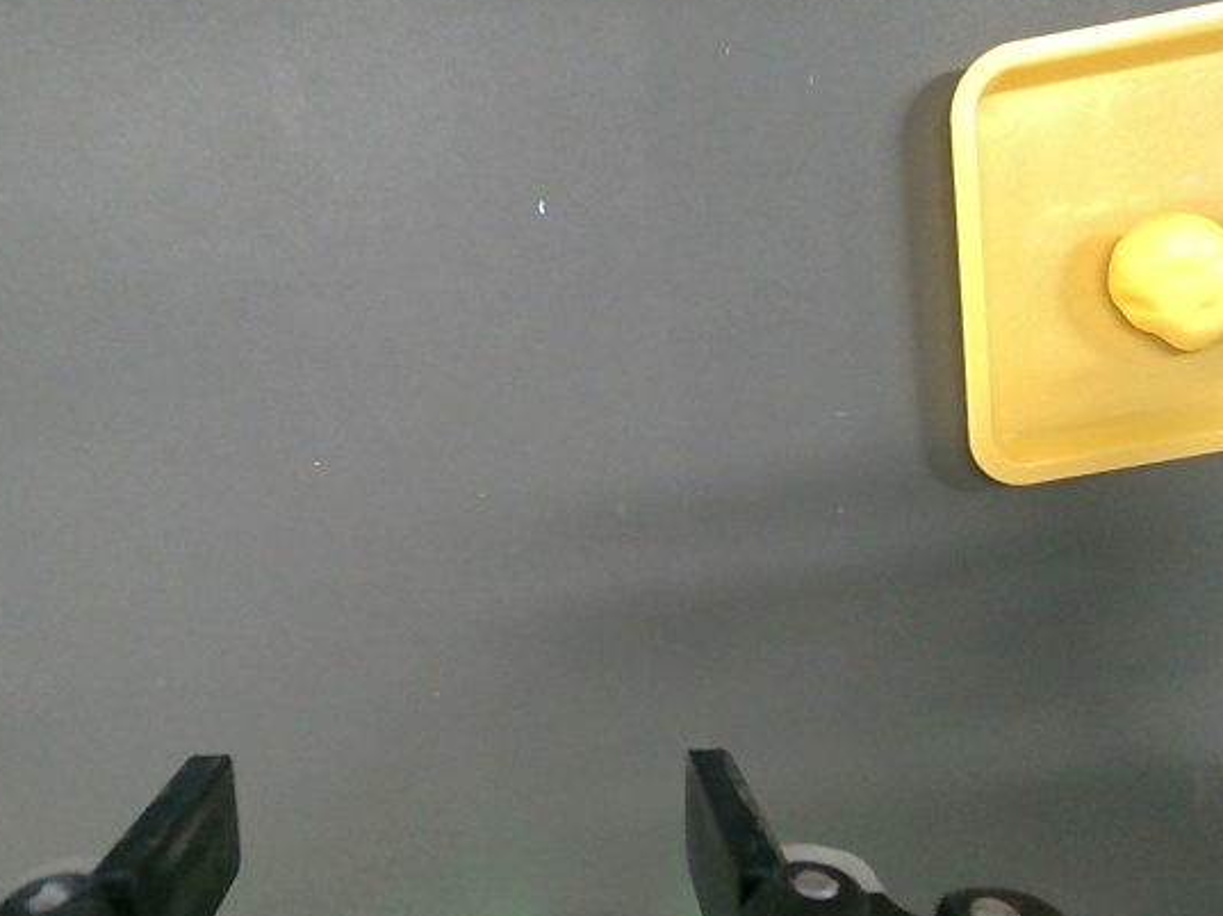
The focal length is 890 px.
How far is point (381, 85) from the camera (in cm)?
52.7
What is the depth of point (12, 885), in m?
0.655
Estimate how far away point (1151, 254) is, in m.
0.513
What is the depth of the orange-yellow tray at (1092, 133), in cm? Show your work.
True size ≈ 25.9 cm
Edges: (1094, 28), (1117, 465)
Apparent size = √((1117 - 1094)² + (465 - 28)²) = 438 px
Depth = focal length × true size / apparent size = 890 × 25.9 / 438 = 52.6 cm
